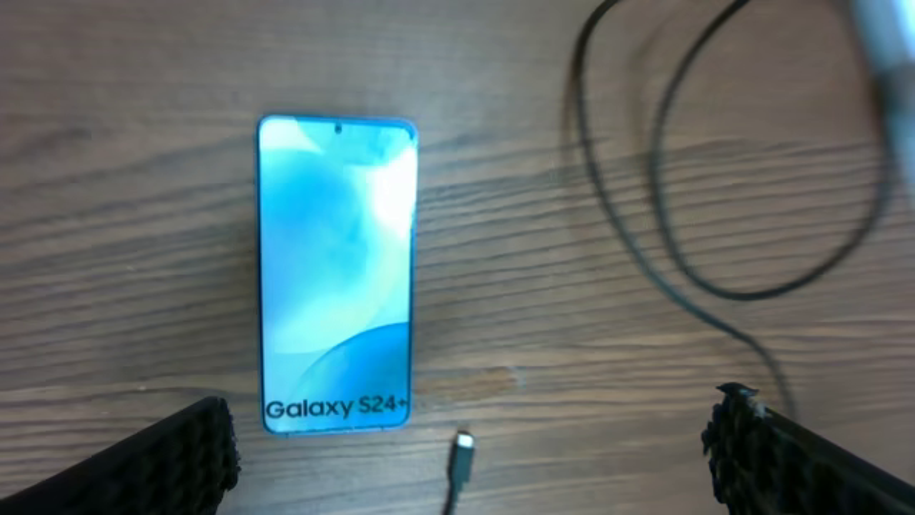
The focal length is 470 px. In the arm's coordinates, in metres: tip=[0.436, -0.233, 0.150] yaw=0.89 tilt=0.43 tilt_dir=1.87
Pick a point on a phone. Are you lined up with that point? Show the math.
Phone: at (339, 272)
Spot straight below the gripper: (384, 296)
Offset right in the image: about -0.023 m
Offset up in the image: about 0.012 m
Image right, in the arm's axes = (cos(yaw), sin(yaw)) = (cos(0.89), sin(0.89)) = (0.629, 0.777)
Image up, in the arm's axes = (-sin(yaw), cos(yaw)) = (-0.777, 0.629)
Move = offset right * image right + offset up * image up = -0.023 * (0.629, 0.777) + 0.012 * (-0.777, 0.629) = (-0.024, -0.010) m
Target = tip + move = (0.436, -0.233) + (-0.024, -0.010) = (0.412, -0.243) m
Length of the move = sqrt((-0.024)^2 + (-0.010)^2) = 0.026 m
Lined up (within 0.02 m)? 0.026 >= 0.02, so no
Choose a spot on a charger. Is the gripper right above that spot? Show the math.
Charger: at (662, 213)
Spot straight below the gripper: (384, 296)
Offset right in the image: about 0.165 m
Offset up in the image: about 0.043 m
Image right, in the arm's axes = (cos(yaw), sin(yaw)) = (cos(0.89), sin(0.89)) = (0.629, 0.777)
Image up, in the arm's axes = (-sin(yaw), cos(yaw)) = (-0.777, 0.629)
Move = offset right * image right + offset up * image up = 0.165 * (0.629, 0.777) + 0.043 * (-0.777, 0.629) = (0.070, 0.155) m
Target = tip + move = (0.436, -0.233) + (0.070, 0.155) = (0.506, -0.078) m
Length of the move = sqrt(0.070^2 + 0.155^2) = 0.170 m
Lined up (within 0.02 m)? 0.170 >= 0.02, so no
